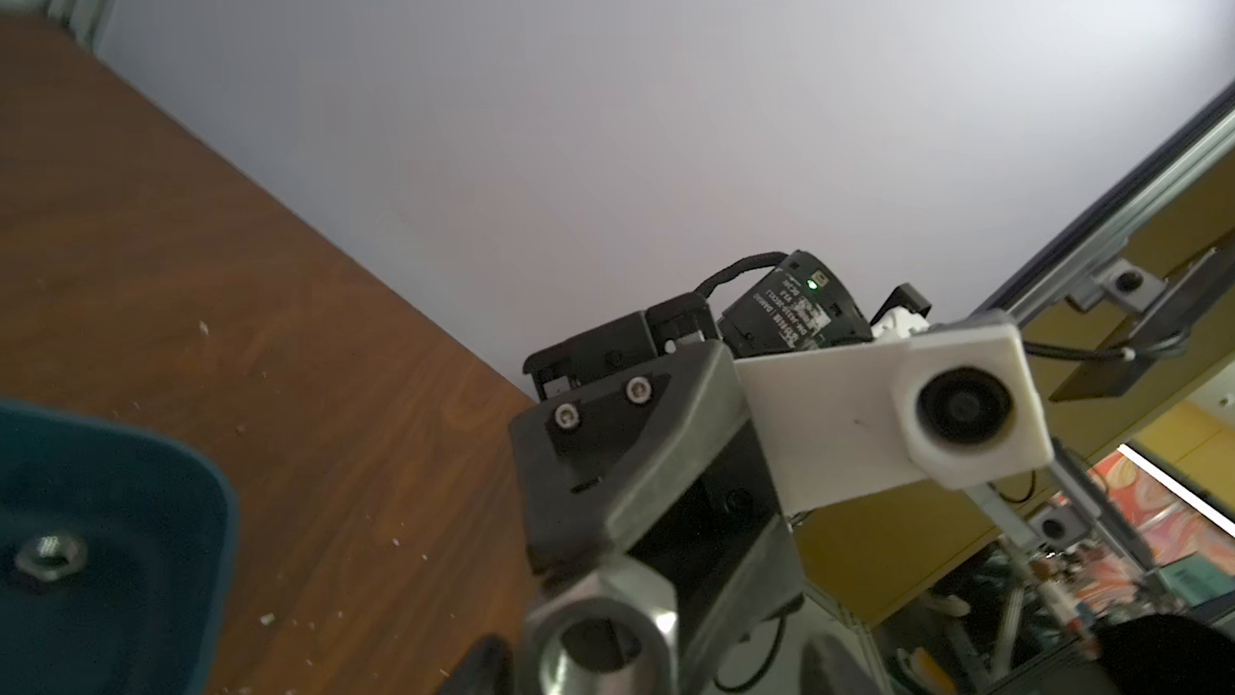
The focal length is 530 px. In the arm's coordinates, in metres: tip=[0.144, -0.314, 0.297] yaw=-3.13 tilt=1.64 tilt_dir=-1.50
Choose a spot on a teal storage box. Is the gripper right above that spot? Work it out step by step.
Teal storage box: at (98, 486)
Where the gripper would land: below the image
Error right in the image ≈ -0.172 m
Error up in the image ≈ 0.157 m
Image right, in the arm's axes = (cos(yaw), sin(yaw)) = (cos(-3.13), sin(-3.13)) = (-1.000, -0.012)
Image up, in the arm's axes = (-sin(yaw), cos(yaw)) = (0.012, -1.000)
Move = error right * image right + error up * image up = -0.172 * (-1.000, -0.012) + 0.157 * (0.012, -1.000) = (0.174, -0.155) m
Target = tip + move = (0.144, -0.314) + (0.174, -0.155) = (0.318, -0.469) m
Distance to move = sqrt(0.174^2 + (-0.155)^2) = 0.233 m
Lined up (within 0.02 m)? 0.233 >= 0.02, so no
